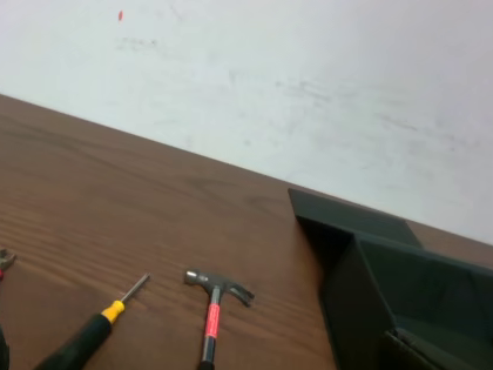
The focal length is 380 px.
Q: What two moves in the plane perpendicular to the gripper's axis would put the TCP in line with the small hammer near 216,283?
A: right: 0.02 m, then down: 0.15 m
